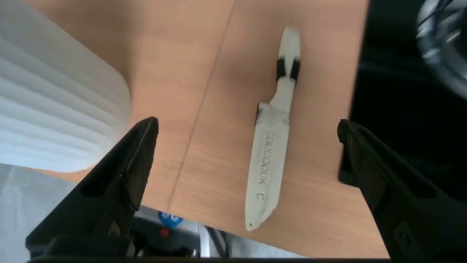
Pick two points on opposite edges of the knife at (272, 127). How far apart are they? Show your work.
Physical size ≈ 28.8 cm
Endpoints: (258, 227), (287, 27)
Apparent size = √((287 - 258)² + (227 - 27)²) = 202 px
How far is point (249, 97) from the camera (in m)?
0.34
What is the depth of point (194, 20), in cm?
38.5
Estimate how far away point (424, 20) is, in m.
0.34
